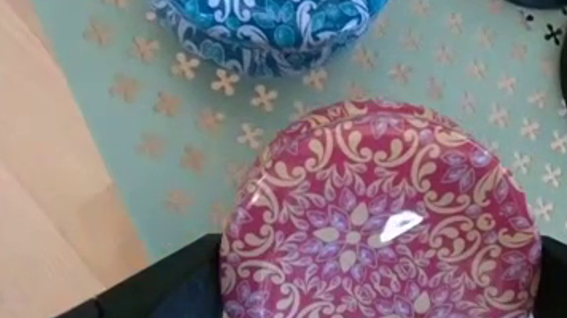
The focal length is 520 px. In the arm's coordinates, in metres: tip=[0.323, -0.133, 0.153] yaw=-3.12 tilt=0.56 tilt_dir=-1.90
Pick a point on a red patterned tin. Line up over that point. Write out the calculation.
Red patterned tin: at (379, 253)
Spot straight below the gripper: (383, 256)
Error right in the image ≈ -0.006 m
Error up in the image ≈ 0.001 m
Image right, in the arm's axes = (cos(yaw), sin(yaw)) = (cos(-3.12), sin(-3.12)) = (-1.000, -0.022)
Image up, in the arm's axes = (-sin(yaw), cos(yaw)) = (0.022, -1.000)
Move = error right · image right + error up · image up = -0.006 · (-1.000, -0.022) + 0.001 · (0.022, -1.000) = (0.006, -0.001) m
Target = tip + move = (0.323, -0.133) + (0.006, -0.001) = (0.329, -0.134) m
Distance to move = √(0.006² + (-0.001)²) = 0.006 m
Lined up before moving (within 0.02 m)? 0.006 < 0.02, so yes
